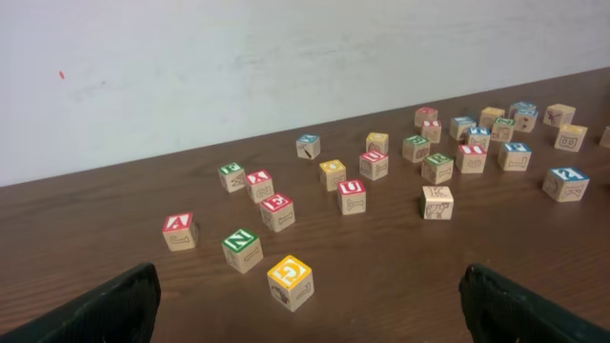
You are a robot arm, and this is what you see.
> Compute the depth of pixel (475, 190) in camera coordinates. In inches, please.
Approximately 15.9 inches.
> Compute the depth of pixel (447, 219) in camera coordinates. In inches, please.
Approximately 14.2 inches.
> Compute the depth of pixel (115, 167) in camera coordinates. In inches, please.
Approximately 22.3 inches.
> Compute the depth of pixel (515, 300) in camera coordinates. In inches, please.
Approximately 2.7 inches.
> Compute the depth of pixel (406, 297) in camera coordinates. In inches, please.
Approximately 10.9 inches.
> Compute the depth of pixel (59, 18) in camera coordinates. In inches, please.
Approximately 18.0 inches.
